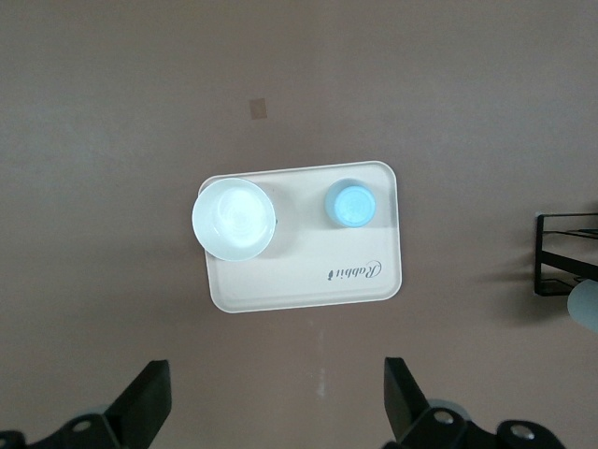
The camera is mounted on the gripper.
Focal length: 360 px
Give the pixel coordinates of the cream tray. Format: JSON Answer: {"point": [280, 285]}
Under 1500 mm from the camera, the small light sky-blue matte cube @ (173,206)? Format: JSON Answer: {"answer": null}
